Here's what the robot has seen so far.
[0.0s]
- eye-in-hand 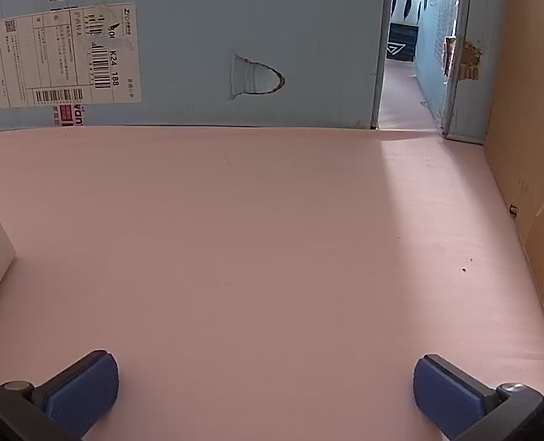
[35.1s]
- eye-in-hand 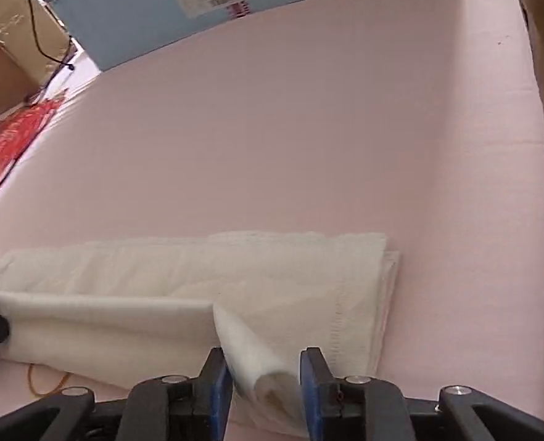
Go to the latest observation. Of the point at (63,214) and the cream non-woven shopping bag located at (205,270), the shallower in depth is the cream non-woven shopping bag located at (205,270).
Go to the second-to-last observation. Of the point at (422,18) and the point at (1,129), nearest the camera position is the point at (1,129).
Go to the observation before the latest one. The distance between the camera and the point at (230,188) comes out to 10.0 in.
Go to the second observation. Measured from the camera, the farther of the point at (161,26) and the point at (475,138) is the point at (161,26).
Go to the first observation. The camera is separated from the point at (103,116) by 12.9 in.
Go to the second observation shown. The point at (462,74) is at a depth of 9.7 in.
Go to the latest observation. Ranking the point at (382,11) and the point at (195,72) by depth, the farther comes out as the point at (195,72).
